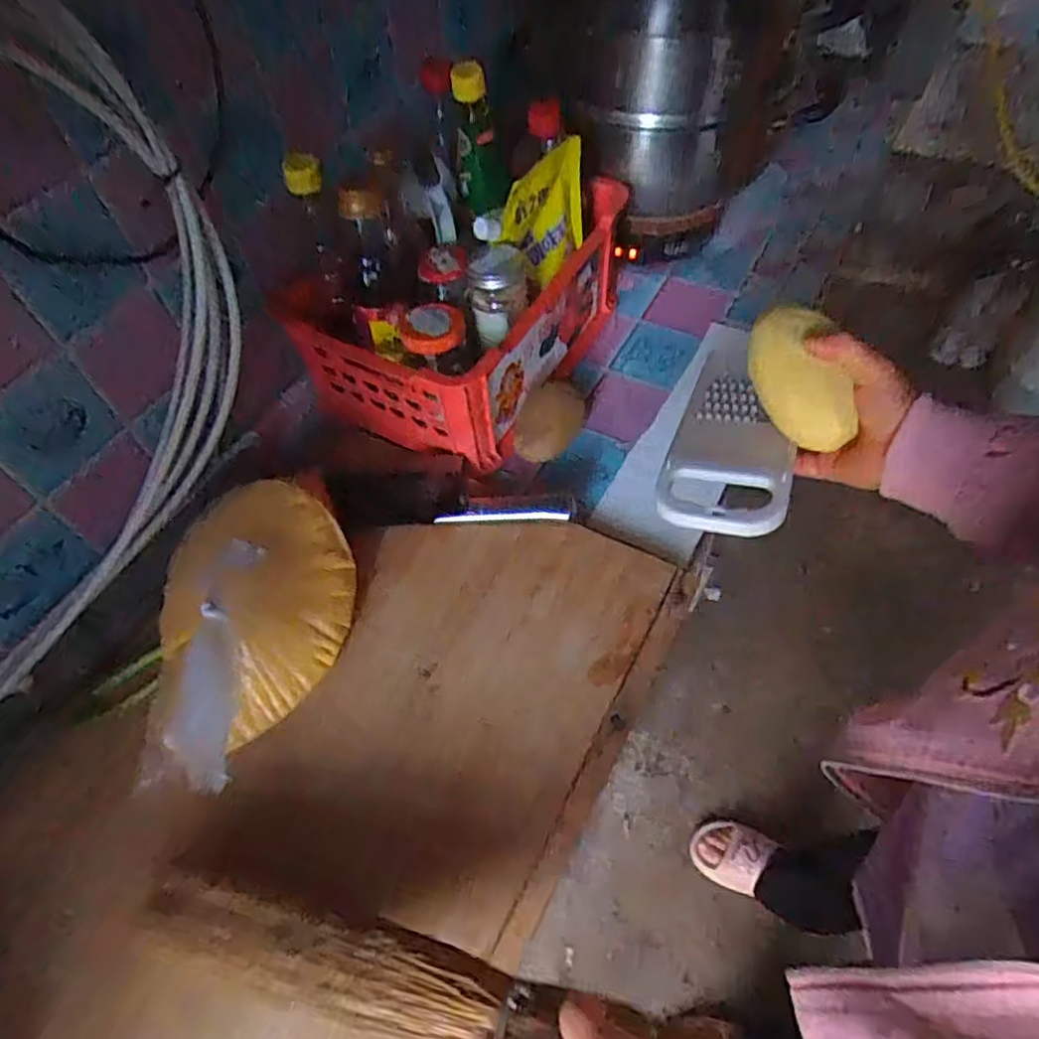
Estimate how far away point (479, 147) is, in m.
0.730
